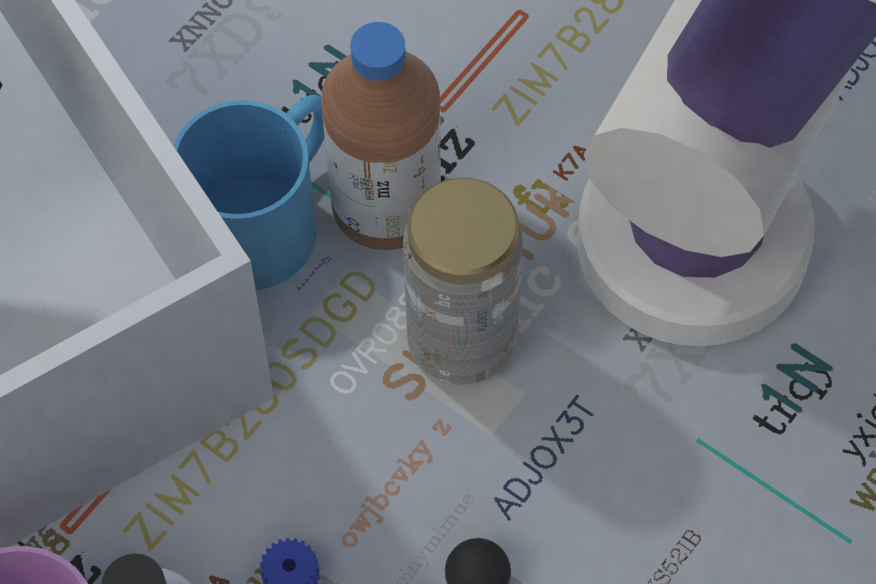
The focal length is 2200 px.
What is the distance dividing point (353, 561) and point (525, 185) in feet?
0.873

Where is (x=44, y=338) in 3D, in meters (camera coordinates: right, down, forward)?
(-0.234, 0.027, 1.312)

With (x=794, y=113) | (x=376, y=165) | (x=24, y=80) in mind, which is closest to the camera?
(x=794, y=113)

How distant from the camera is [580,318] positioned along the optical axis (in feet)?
4.328

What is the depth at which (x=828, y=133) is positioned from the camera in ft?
4.521

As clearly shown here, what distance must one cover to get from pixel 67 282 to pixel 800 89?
47.8cm

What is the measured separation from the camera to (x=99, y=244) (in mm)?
1341

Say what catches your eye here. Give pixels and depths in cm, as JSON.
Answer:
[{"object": "ball", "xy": [477, 563], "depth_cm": 120.9}, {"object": "bottle", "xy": [380, 136], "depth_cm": 123.1}]

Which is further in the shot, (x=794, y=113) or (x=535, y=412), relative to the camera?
(x=535, y=412)

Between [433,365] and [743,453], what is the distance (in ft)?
0.613

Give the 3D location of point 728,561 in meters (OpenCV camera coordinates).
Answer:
(0.165, 0.153, 1.248)

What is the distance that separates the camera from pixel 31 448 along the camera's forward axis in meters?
1.173

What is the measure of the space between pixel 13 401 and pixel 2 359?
0.621ft

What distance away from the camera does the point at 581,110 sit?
1.387 metres

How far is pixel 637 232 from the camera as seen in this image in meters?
1.292

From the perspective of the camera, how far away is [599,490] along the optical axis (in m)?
1.268

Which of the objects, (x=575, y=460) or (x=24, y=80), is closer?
(x=575, y=460)

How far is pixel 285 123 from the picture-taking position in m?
1.285
